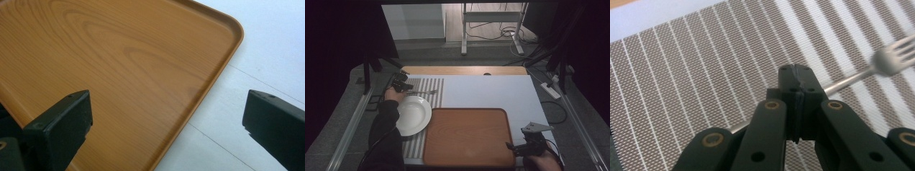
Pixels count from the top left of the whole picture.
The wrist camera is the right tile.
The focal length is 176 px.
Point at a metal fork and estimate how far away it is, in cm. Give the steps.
Position in the image: (902, 56)
Opposite edges: (883, 48), (896, 74)
Apparent size = sqrt((896 - 883)^2 + (74 - 48)^2) = 29 px
Physical size ≈ 2.4 cm
Distance = focal length * physical size / apparent size = 176 * 2.4 / 29 = 14.6 cm
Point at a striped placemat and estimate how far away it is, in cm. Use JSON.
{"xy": [686, 68], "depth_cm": 13.7}
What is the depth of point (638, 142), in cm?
12.6
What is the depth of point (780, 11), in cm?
15.0
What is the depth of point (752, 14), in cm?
14.9
